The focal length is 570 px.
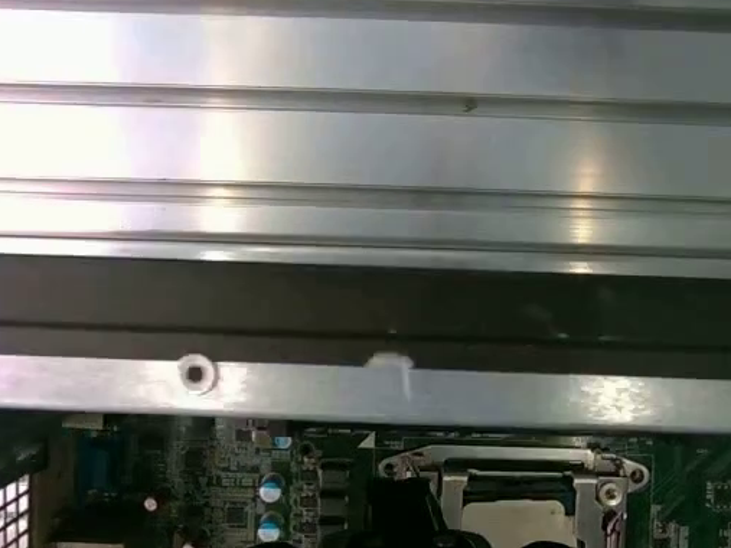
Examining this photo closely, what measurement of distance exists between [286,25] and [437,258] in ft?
0.388

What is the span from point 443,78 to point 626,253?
0.362ft

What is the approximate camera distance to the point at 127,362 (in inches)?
2.63

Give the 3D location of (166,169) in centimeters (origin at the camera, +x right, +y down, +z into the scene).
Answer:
(-8.6, -4.5, 24.6)

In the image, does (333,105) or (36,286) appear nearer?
(36,286)

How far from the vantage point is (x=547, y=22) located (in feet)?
0.799

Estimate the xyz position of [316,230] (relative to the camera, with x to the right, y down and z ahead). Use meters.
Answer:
(-0.021, -0.019, 0.250)

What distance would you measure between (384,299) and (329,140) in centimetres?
19.2

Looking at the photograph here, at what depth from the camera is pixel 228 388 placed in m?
0.067

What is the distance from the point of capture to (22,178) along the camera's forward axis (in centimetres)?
24.5

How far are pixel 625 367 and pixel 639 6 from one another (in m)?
0.232

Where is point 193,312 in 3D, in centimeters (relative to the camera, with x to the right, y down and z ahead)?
(-2.0, 0.4, 6.6)

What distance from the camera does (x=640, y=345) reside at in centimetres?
6.7

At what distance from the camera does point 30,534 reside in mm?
177

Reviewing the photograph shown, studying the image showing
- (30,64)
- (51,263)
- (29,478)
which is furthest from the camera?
(30,64)

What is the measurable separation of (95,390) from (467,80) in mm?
214

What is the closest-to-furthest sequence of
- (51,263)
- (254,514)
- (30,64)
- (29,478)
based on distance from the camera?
(51,263)
(29,478)
(254,514)
(30,64)

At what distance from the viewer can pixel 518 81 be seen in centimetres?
24.4

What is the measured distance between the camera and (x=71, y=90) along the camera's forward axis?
241 millimetres

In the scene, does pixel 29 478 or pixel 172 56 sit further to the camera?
pixel 172 56

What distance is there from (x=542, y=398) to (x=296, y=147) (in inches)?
7.84

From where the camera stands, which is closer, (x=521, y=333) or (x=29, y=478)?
(x=521, y=333)

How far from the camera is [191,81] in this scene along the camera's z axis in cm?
24.1
